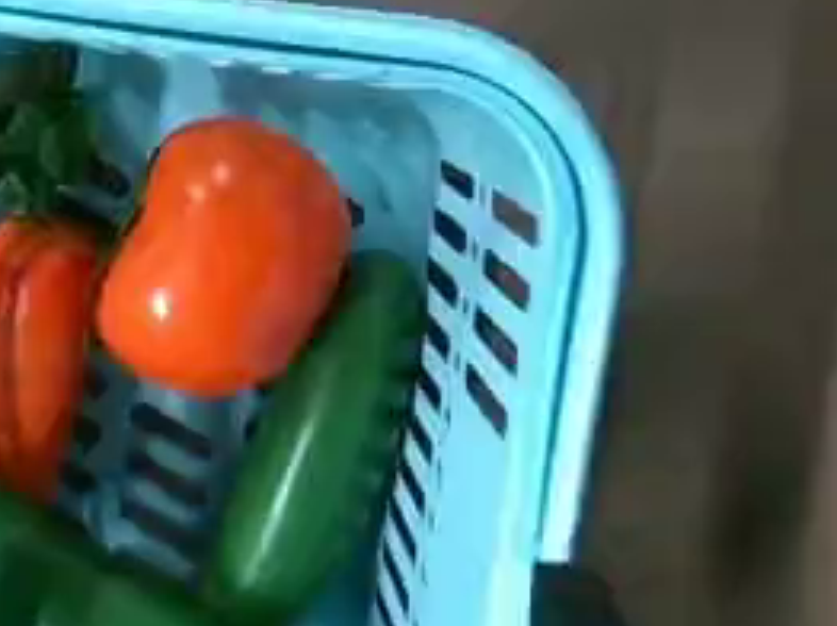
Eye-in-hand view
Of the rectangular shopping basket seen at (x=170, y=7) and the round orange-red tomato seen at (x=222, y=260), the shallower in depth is the rectangular shopping basket.
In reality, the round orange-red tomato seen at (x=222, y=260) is 2.6 in wide.
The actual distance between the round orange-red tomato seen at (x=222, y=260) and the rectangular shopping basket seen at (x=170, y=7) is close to 4.2 in.
